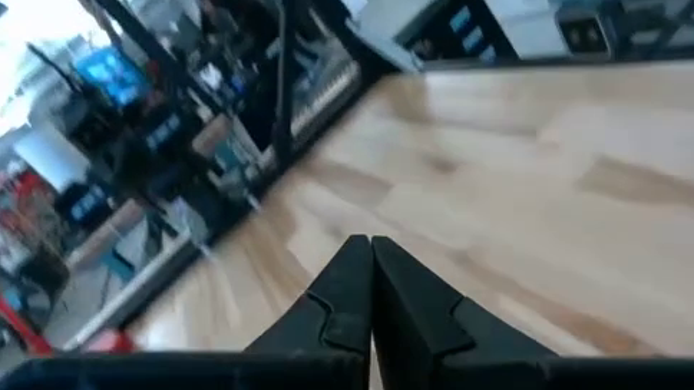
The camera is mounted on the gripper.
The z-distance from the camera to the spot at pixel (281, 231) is 617 millimetres.
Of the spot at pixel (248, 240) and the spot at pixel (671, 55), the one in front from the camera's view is the spot at pixel (671, 55).
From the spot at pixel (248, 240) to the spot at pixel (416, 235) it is 326 millimetres.
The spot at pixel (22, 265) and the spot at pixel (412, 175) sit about 5527 millimetres from each other.
